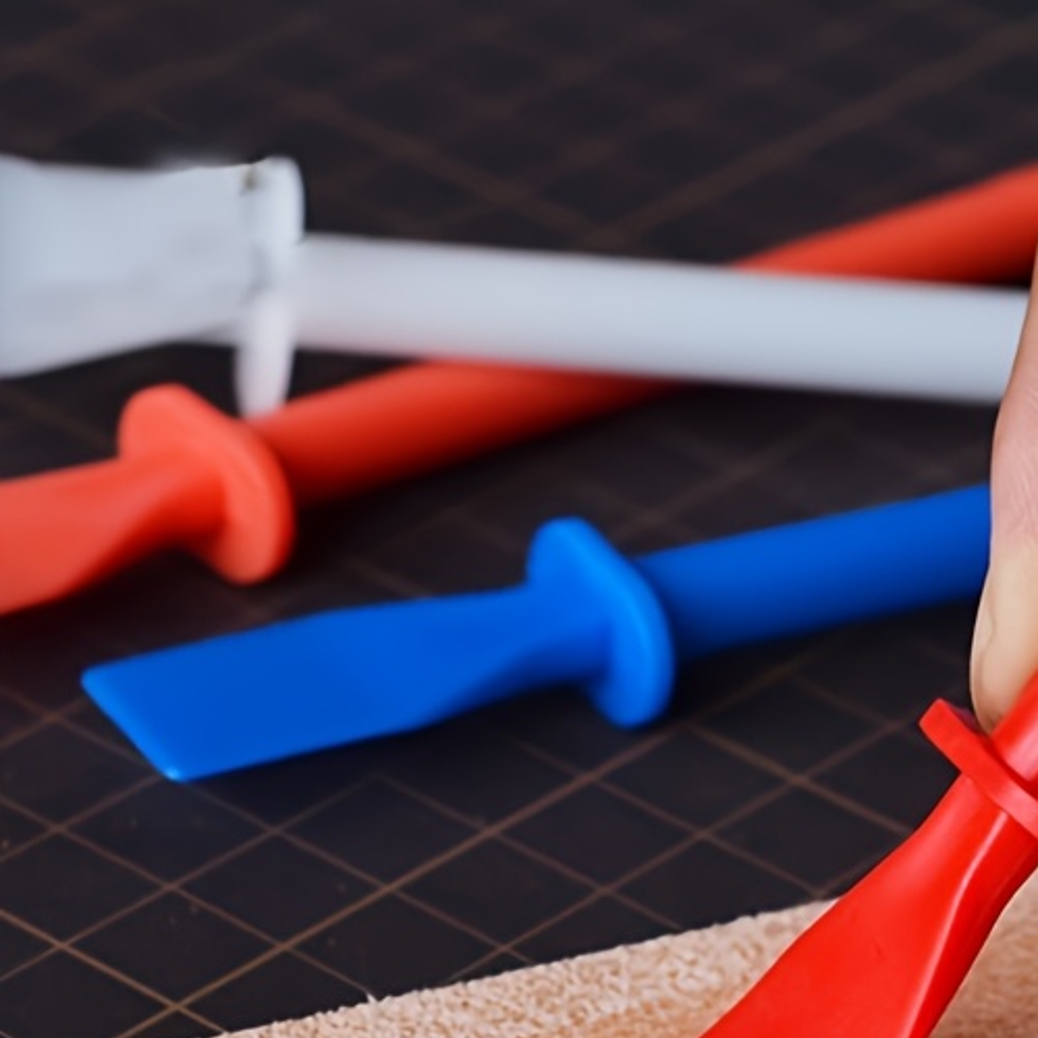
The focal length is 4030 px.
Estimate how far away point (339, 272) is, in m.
0.397
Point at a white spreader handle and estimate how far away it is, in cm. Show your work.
Pixel: (650, 318)
Edge pixels: (289, 287), (1012, 349)
Span in pixels = sqrt((1012 - 289)^2 + (349 - 287)^2) = 726 px
True span: about 7.2 cm
Depth = focal length * true span / span in pixels = 4030 * 7.2 / 726 = 40.0 cm
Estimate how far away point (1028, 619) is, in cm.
32.6
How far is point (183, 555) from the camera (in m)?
0.381
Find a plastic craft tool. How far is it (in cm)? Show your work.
Pixel: (538, 636)
Edge pixels: (121, 723), (987, 536)
Span in pixels = sqrt((987 - 121)^2 + (723 - 536)^2) = 886 px
True span: about 7.9 cm
Depth = focal length * true span / span in pixels = 4030 * 7.9 / 886 = 35.9 cm
